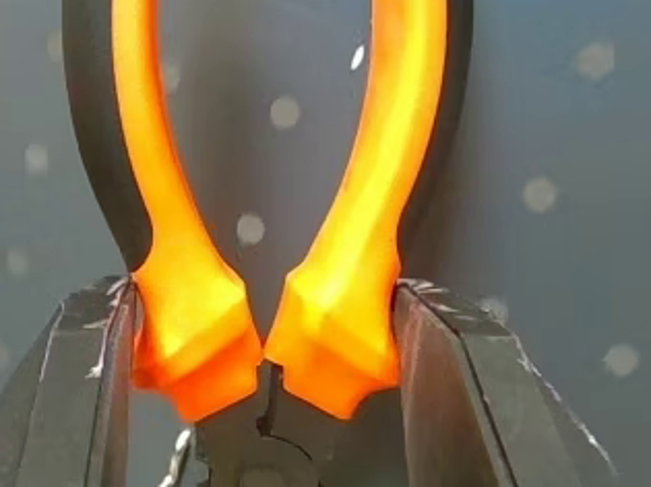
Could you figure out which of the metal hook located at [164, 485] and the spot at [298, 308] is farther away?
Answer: The metal hook located at [164, 485] is farther.
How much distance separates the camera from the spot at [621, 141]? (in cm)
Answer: Looks like 15.5 centimetres.
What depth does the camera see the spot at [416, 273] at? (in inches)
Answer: The spot at [416, 273] sits about 6.6 inches away.
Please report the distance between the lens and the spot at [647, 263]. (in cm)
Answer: 15.9 centimetres.
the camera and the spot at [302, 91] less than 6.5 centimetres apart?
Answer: No.
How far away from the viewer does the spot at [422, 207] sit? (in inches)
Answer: It's 4.8 inches away.
